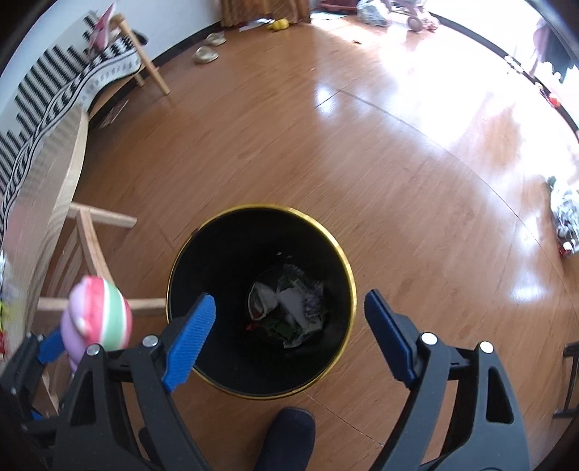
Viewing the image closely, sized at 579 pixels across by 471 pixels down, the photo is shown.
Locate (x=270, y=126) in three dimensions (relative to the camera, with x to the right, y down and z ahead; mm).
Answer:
(-64, -362, 665)

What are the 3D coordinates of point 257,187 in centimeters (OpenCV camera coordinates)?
(-9.0, -13.5, 59.2)

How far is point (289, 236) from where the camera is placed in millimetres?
340

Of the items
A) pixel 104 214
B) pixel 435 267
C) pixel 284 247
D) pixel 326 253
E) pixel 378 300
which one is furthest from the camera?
pixel 104 214

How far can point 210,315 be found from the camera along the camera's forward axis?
0.335ft

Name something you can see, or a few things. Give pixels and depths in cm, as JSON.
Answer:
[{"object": "wooden floor", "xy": [325, 144], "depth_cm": 60.8}, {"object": "crumpled paper trash", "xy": [289, 308], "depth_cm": 43.2}]

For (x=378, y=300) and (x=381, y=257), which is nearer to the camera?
(x=378, y=300)

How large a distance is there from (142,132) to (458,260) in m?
1.337

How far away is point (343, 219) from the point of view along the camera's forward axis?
52.6cm

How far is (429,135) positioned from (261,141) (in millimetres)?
559

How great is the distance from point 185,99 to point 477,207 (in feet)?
4.160

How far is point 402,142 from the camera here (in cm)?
57.7

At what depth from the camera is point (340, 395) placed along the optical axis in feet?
1.294

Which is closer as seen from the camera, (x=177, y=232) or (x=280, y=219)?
(x=280, y=219)

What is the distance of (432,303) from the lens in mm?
428

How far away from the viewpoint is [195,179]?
2.100 ft

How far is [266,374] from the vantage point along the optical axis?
0.287 m

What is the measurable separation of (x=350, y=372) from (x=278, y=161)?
1.890 ft
